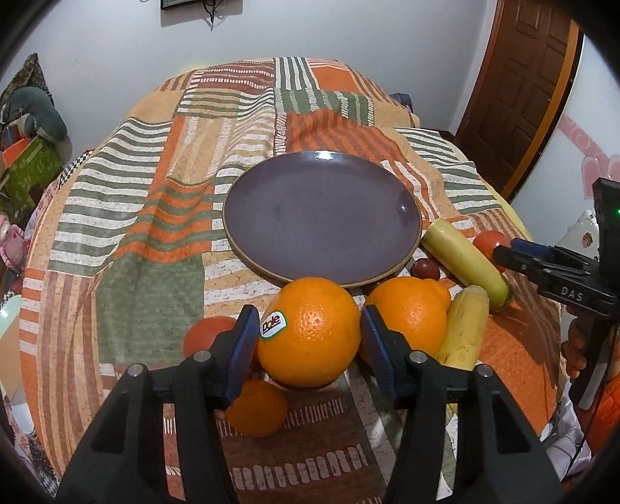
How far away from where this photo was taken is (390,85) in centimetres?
129.4

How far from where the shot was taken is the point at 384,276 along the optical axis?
17.3cm

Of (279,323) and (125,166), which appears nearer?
(279,323)

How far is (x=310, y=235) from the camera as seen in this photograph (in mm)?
211

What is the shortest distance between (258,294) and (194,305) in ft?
0.170

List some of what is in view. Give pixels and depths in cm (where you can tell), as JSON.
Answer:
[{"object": "Dole sticker", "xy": [273, 324], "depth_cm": 11.1}, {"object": "small mandarin", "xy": [255, 406], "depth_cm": 10.4}, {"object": "red fruit", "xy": [205, 333], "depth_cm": 12.1}, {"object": "purple plate", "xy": [321, 216], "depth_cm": 22.8}, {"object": "door", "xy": [519, 89]}]

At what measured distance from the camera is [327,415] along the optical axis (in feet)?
0.396

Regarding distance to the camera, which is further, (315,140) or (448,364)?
(315,140)

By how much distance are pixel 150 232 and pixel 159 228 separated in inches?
0.51

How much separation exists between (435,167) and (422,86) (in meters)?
1.673

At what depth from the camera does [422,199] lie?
0.267 m

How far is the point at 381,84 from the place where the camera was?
127.6 cm

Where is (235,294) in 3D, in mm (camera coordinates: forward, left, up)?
(172, 58, -33)

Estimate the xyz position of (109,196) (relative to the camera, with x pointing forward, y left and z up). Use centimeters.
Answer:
(21.4, 25.3, 6.7)

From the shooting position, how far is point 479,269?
175 mm

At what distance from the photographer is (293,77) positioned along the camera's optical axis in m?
0.466

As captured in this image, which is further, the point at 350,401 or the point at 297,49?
the point at 297,49

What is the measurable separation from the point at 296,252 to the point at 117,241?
0.199 metres
